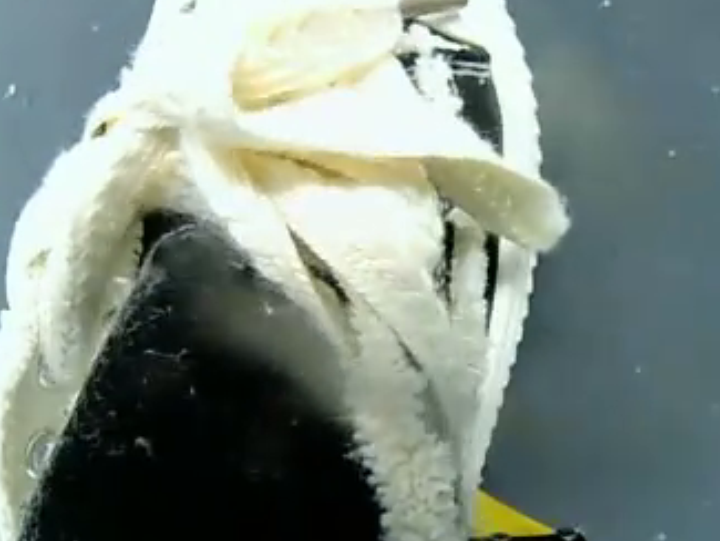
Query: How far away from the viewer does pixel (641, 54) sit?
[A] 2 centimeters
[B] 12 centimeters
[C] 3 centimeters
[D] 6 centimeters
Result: [B] 12 centimeters
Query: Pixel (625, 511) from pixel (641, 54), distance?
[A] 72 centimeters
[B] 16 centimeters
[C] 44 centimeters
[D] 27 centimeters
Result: [B] 16 centimeters
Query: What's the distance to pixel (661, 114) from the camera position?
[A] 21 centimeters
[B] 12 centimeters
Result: [B] 12 centimeters
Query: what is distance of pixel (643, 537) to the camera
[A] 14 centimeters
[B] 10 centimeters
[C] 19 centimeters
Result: [A] 14 centimeters
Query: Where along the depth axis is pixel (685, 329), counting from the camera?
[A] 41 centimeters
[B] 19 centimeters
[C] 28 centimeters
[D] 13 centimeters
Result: [D] 13 centimeters
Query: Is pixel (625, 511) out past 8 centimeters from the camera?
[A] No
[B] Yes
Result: [B] Yes
